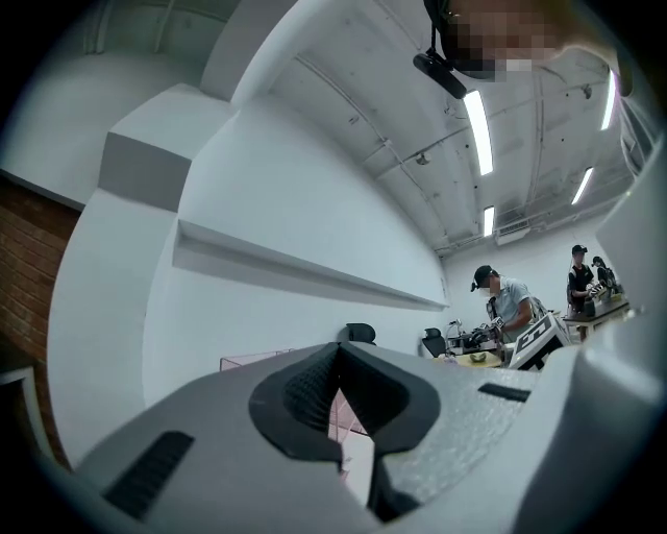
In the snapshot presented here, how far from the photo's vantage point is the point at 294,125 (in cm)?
117.0

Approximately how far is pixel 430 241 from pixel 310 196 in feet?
12.617

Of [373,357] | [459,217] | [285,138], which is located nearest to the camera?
[373,357]

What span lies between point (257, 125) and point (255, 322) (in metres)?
1.332

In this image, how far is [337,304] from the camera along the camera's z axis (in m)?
1.154

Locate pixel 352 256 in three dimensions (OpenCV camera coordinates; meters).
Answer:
(0.139, -0.067, 1.203)

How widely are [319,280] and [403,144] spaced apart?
2190 mm

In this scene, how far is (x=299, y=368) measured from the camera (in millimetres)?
75

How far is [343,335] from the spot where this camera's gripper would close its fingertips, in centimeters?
110.5

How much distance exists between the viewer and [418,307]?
2.400m

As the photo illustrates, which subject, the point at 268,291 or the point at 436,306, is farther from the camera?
the point at 436,306

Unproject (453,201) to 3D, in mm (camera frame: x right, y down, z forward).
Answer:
(2469, -1306, 2683)

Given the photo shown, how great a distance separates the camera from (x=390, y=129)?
63.53 inches

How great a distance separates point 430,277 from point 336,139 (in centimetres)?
296.9

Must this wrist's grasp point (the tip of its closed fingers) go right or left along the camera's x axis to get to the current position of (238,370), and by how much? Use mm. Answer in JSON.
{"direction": "left", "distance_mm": 59}

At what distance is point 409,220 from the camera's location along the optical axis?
2872 millimetres

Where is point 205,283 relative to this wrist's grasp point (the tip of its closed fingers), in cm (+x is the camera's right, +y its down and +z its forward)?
(-59.9, 3.2, 49.4)

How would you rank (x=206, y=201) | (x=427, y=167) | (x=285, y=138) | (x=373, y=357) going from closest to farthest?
1. (x=373, y=357)
2. (x=206, y=201)
3. (x=285, y=138)
4. (x=427, y=167)

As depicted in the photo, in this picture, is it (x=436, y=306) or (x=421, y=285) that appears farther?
(x=436, y=306)

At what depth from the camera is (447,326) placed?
3.717 meters

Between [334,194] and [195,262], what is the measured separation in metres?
1.092

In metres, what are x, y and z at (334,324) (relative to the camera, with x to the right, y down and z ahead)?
(-0.005, 0.427, 1.074)

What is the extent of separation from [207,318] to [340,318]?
0.843 m

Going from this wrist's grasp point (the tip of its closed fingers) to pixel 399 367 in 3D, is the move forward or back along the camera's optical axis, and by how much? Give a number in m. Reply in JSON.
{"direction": "back", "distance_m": 0.039}

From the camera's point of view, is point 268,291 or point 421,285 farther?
point 421,285

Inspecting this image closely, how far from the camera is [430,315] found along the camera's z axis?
2860mm

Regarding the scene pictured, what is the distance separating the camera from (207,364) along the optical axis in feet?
1.657
